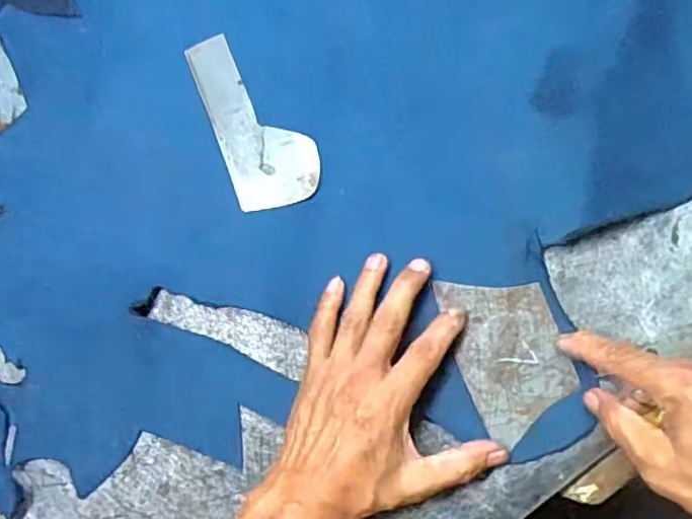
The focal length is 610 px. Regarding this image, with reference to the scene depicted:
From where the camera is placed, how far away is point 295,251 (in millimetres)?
422

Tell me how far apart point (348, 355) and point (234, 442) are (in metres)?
0.110

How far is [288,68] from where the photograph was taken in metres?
0.443

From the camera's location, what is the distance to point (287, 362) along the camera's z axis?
1.378ft

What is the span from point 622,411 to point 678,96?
199 mm

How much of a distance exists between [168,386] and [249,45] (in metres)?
0.255

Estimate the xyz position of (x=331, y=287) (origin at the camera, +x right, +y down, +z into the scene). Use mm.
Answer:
(-10, 19, 408)

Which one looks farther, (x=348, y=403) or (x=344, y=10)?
(x=344, y=10)

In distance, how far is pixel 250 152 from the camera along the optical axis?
43.0cm

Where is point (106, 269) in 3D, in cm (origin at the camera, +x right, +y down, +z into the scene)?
(-17.7, 0.7, 45.0)

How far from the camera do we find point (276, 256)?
0.424 meters

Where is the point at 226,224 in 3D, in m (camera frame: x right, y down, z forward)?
(-0.085, -0.025, 0.431)

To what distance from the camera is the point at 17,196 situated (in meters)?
0.468

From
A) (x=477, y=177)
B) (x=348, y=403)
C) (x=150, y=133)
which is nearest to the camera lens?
(x=348, y=403)

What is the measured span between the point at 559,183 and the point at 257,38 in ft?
0.788

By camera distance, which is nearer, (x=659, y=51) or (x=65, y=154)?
(x=659, y=51)

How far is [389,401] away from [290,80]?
9.34 inches

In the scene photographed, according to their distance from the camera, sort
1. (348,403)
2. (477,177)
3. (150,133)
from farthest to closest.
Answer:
(150,133), (477,177), (348,403)

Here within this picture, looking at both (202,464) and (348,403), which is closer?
(348,403)

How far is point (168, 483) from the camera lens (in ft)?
1.399

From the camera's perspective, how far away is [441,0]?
1.423 feet

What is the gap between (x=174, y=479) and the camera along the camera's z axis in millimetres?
426

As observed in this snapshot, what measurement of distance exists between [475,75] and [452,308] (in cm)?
16.0
